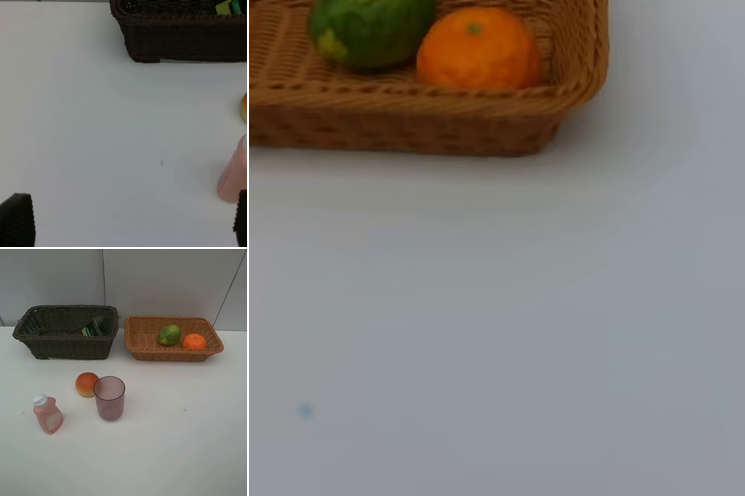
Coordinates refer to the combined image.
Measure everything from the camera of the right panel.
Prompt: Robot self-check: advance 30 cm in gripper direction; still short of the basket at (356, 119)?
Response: yes

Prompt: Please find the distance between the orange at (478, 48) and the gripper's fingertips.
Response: 42.6 cm

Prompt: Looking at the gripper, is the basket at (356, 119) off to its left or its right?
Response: left

